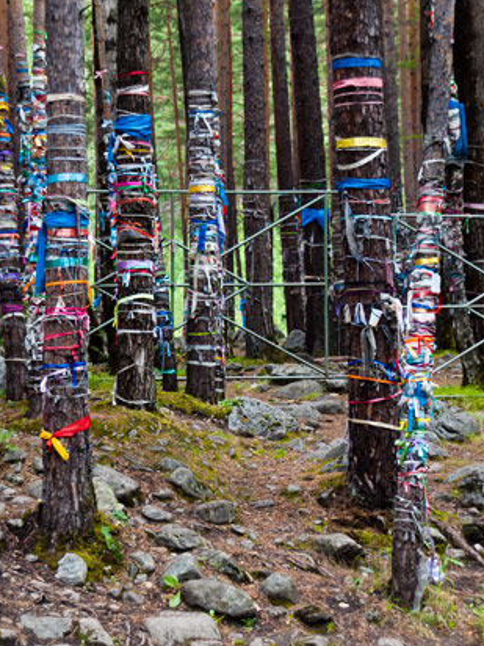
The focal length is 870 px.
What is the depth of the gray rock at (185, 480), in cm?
680.5
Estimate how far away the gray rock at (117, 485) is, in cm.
635.9
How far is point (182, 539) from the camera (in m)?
5.875
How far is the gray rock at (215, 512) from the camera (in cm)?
643.0
